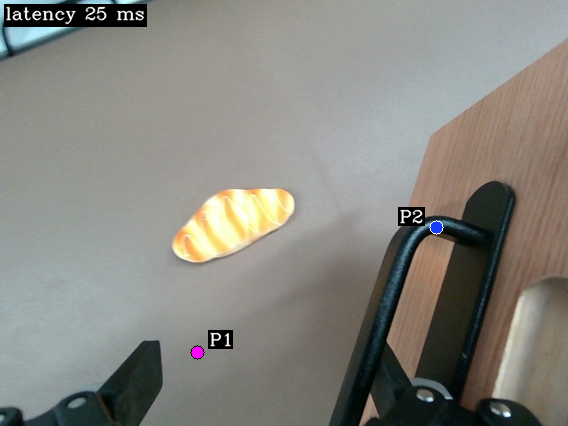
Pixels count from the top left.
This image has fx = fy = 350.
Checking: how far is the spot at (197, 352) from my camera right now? The depth at the spot at (197, 352) is 37.1 cm.
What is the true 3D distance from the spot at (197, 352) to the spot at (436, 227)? The distance separating the spot at (197, 352) and the spot at (436, 227) is roughly 31.5 cm.
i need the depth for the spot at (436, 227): The spot at (436, 227) is at a depth of 13.7 cm.
